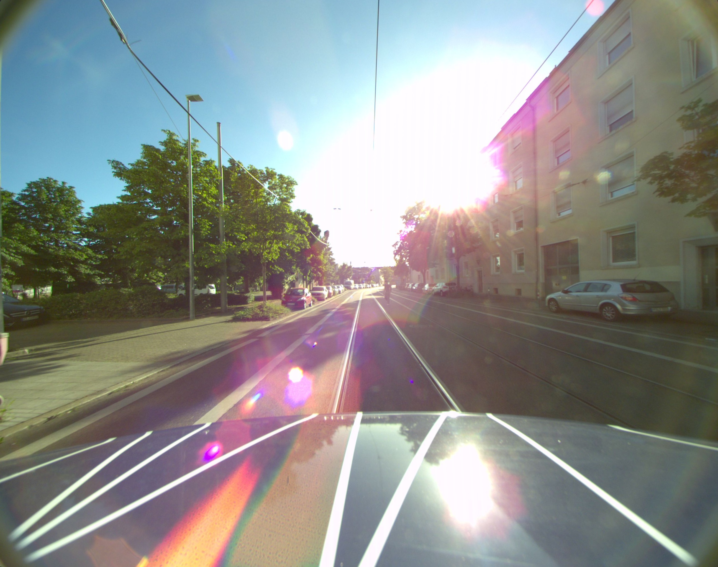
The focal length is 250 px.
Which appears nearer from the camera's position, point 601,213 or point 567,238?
point 601,213

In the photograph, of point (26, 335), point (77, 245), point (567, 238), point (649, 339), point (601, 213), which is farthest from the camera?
point (77, 245)

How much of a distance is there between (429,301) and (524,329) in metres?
12.3

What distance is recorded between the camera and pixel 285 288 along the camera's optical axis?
24555 millimetres

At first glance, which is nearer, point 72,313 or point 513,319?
point 513,319

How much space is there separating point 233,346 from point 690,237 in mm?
16276

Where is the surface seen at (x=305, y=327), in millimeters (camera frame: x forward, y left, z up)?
(10216, 2208, -1669)

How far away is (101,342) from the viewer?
765cm

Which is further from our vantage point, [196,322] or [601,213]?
[601,213]

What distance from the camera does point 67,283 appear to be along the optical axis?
76.4ft

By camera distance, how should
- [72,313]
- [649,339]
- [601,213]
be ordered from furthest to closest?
1. [601,213]
2. [72,313]
3. [649,339]

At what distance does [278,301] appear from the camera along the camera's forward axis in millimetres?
22947

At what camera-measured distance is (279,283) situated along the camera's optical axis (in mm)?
24195

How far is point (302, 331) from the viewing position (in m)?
9.34

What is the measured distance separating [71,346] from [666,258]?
20794 mm

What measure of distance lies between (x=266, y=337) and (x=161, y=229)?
974cm

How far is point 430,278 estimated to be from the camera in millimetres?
45691

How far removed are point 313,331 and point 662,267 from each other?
45.9 ft

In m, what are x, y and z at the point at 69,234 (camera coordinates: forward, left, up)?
(23.29, 26.87, 4.81)

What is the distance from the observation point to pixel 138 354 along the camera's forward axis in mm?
6561

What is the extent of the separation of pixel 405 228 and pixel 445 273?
9.53 m

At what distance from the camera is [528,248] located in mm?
18191

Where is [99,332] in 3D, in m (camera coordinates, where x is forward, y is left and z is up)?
(9.59, 9.91, -1.76)
